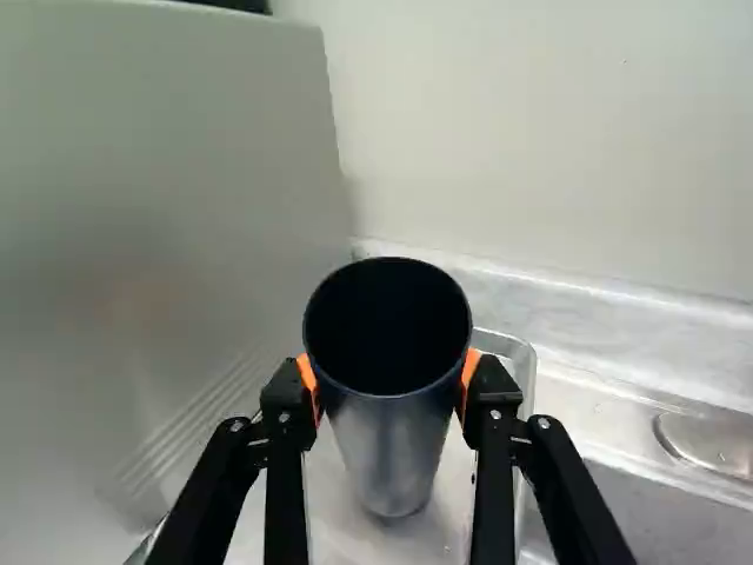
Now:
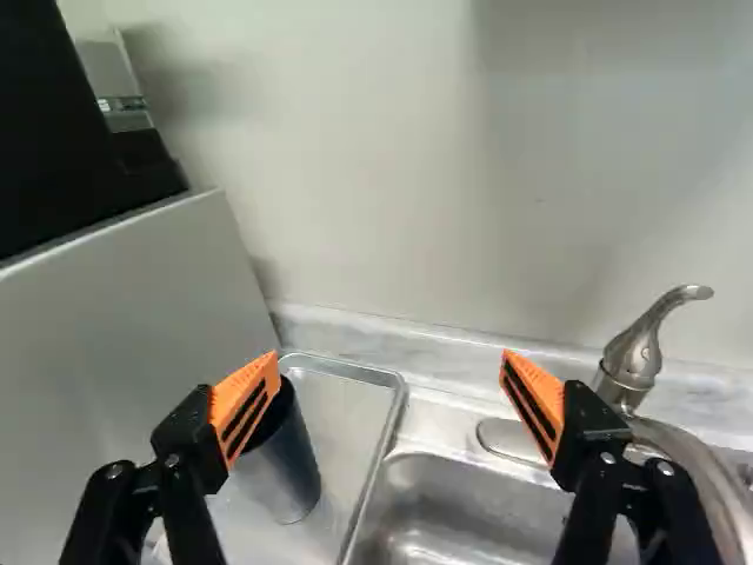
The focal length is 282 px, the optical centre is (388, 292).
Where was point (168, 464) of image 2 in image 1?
on the gripper
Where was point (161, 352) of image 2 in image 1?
[221, 246]
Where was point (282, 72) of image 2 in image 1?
out of view
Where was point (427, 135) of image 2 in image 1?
out of view
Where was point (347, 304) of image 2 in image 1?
[451, 240]
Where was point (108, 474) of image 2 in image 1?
on the gripper
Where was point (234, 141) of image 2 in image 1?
out of view
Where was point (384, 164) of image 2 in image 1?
out of view
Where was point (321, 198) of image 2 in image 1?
[452, 62]
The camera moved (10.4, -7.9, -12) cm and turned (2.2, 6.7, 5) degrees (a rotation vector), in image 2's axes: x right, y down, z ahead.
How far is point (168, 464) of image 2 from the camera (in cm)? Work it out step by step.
Same point in image 1: it moves with the camera, so can't triangulate
Estimated depth ≈ 9.8 cm
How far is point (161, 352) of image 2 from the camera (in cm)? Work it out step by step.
Same point in image 1: (221, 246)
Lens distortion: small
Corrected for the turn = (221, 246) rotated by (-2.2, -6.7, -5) degrees = (171, 271)
Parallax in y = 271 - 352 = -81 px
Pixels from centre = 271 - 292 = -21 px
Depth = (focal length · move down - pixels from centre · move ahead) / parallax = (282 · (-7.9) - (-21) · (-12)) / (-81) = (-2227.8 - 252) / (-81) = -2479.8 / (-81) = 30.6 cm
